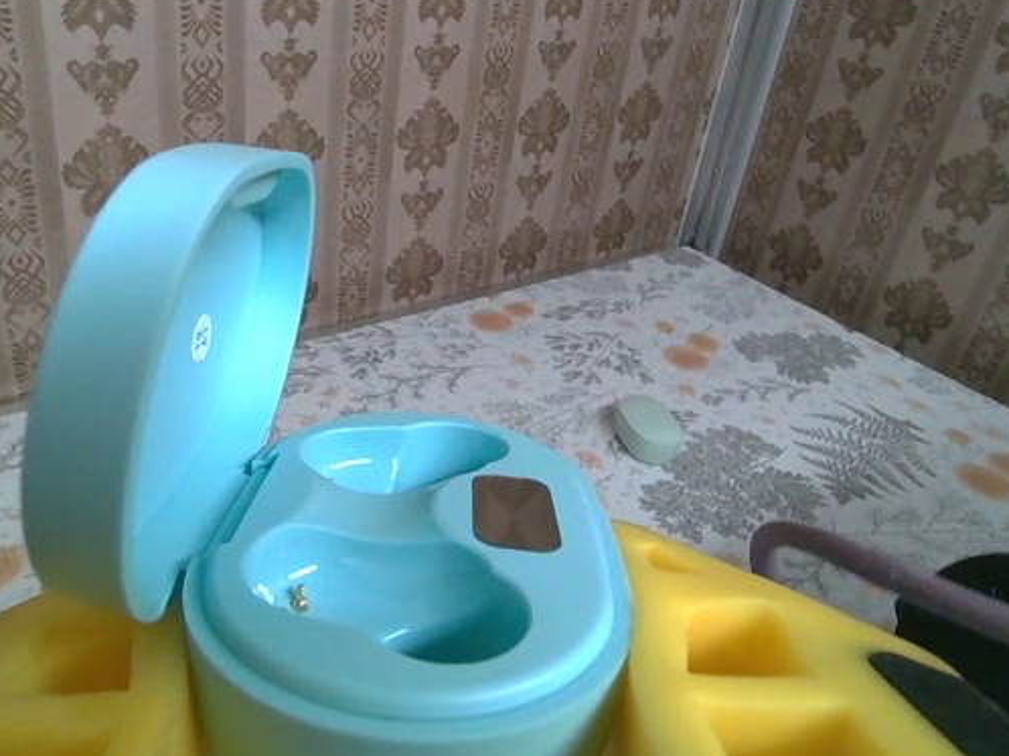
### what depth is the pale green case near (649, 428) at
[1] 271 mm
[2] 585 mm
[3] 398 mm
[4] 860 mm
2

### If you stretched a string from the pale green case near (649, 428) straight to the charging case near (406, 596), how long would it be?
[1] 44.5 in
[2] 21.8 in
2

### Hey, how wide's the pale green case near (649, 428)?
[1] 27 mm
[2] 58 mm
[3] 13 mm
2

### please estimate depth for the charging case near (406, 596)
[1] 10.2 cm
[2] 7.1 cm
2

